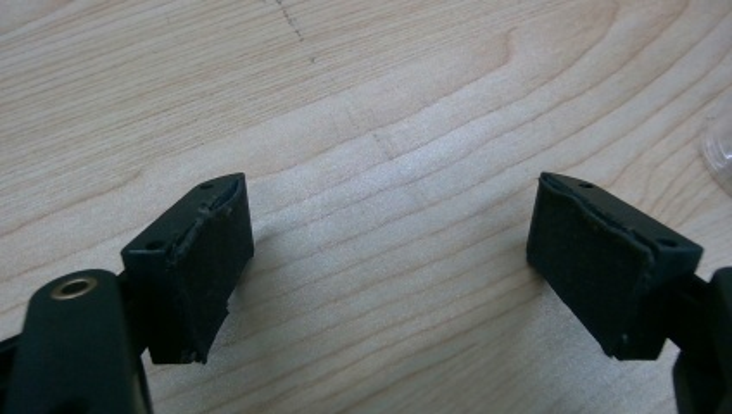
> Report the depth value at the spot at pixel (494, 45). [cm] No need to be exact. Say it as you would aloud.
thirteen centimetres
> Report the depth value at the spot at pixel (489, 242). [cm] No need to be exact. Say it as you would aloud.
ten centimetres
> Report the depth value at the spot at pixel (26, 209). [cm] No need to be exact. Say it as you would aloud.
eleven centimetres
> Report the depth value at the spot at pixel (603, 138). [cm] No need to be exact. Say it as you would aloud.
twelve centimetres
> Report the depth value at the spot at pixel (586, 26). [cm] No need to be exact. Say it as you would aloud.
fourteen centimetres
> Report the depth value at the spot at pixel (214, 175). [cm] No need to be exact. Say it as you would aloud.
eleven centimetres
